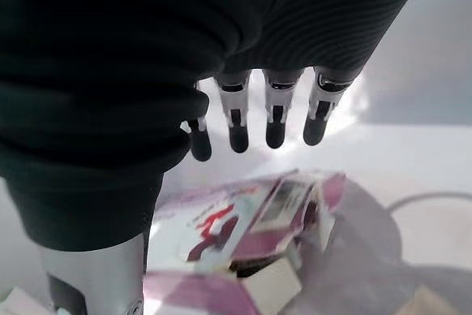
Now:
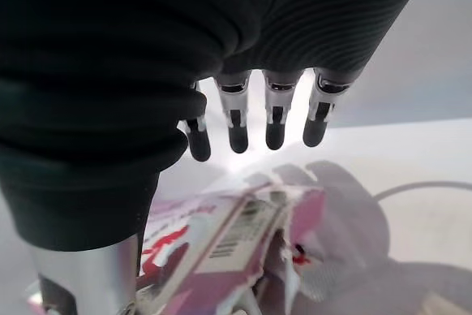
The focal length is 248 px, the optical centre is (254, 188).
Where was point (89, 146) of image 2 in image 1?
on the gripper
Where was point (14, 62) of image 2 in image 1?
on the gripper
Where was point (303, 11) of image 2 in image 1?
on the gripper
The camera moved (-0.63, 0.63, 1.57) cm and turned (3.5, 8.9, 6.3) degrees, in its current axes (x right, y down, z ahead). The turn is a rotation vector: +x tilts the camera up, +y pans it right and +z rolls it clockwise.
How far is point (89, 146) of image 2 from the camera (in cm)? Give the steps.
In image 1: it moves with the camera, so can't triangulate
Depth ≈ 4.9 cm
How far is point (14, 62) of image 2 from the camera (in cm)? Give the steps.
In image 1: it moves with the camera, so can't triangulate
Depth ≈ 3.9 cm
